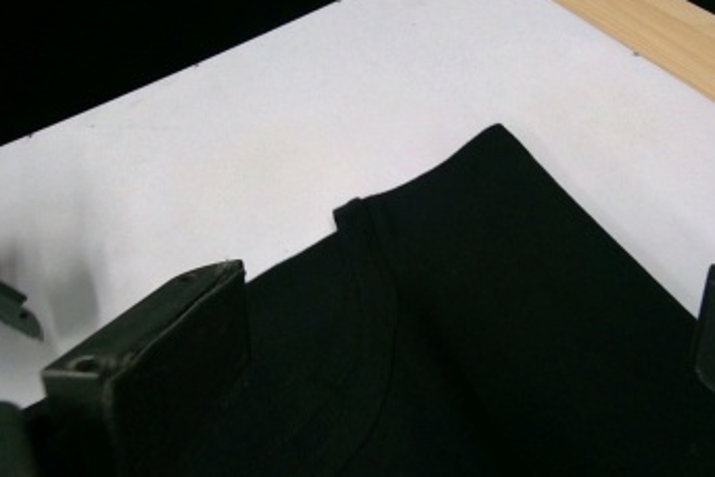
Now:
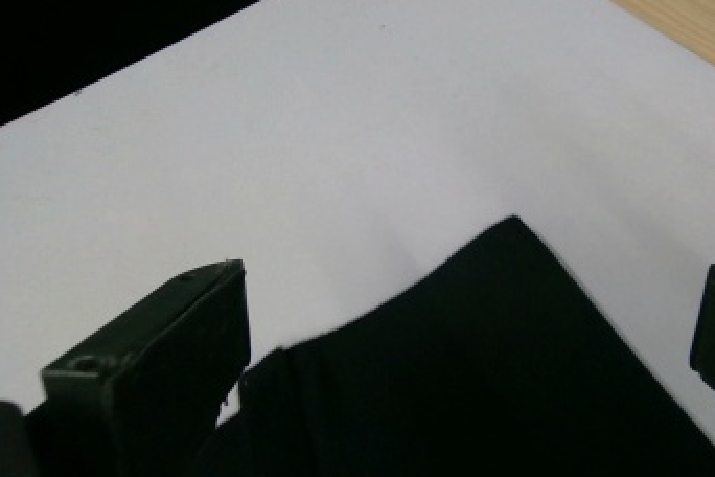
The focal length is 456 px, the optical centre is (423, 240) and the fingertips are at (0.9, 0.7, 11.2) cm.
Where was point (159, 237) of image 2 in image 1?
[265, 149]
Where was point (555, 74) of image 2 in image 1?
[528, 53]
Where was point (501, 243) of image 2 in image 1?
[491, 141]
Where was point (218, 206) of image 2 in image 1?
[304, 132]
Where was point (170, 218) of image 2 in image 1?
[272, 139]
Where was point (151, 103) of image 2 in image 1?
[253, 70]
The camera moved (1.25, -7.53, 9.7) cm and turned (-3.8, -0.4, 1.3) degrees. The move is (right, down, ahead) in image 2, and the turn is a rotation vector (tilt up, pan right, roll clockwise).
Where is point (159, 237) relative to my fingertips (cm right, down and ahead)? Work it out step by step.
Same point in image 1: (265, 149)
Lens distortion: small
Without the rotation = (265, 149) rotated by (3.8, 0.4, -1.3) degrees = (264, 121)
Shift in y = 121 - 237 = -116 px
Pixels from centre = 121 - 240 = -119 px
Depth = (focal length * move down - pixels from centre * move ahead) / shift = (456 * (-7.53) - (-119) * 9.7) / (-116) = (-3433.68 - (-1154.3)) / (-116) = -2279.38 / (-116) = 19.6 cm
Right of the camera = (x - centre x) * depth / focal length = (159 - 423) * 19.6 / 456 = -11.3 cm
Down from the camera = (y - centre y) * depth / focal length = (237 - 240) * 19.6 / 456 = -0.1 cm
Offset = (right, down, depth) - fingertips = (-11.3, -0.1, 19.6) - (0.9, 0.7, 11.2) = (-12.2, -0.8, 8.4) cm
If I closed now, would that point be between the fingertips? no
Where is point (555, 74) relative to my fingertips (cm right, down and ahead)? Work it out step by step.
Same point in image 1: (528, 53)
Lens distortion: small
Without the rotation = (528, 53) rotated by (3.8, 0.4, -1.3) degrees = (530, 14)
Shift in y = 14 - 74 = -60 px
Pixels from centre = 14 - 240 = -226 px
Depth = (focal length * move down - pixels from centre * move ahead) / shift = (456 * (-7.53) - (-226) * 9.7) / (-60) = (-3433.68 - (-2192.2)) / (-60) = -1241.48 / (-60) = 20.7 cm
Right of the camera = (x - centre x) * depth / focal length = (555 - 423) * 20.7 / 456 = 6.0 cm
Down from the camera = (y - centre y) * depth / focal length = (74 - 240) * 20.7 / 456 = -7.5 cm
Offset = (right, down, depth) - fingertips = (6.0, -7.5, 20.7) - (0.9, 0.7, 11.2) = (5.1, -8.2, 9.5) cm
If I closed now, would that point be between the fingertips? no
